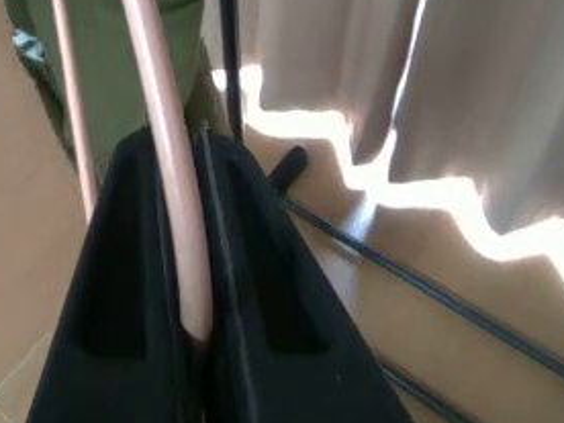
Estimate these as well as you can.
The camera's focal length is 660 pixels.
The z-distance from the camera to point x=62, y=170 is 1.36 m.
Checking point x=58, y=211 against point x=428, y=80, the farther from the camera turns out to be point x=58, y=211.
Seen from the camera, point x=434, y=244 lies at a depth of 1.27 m.
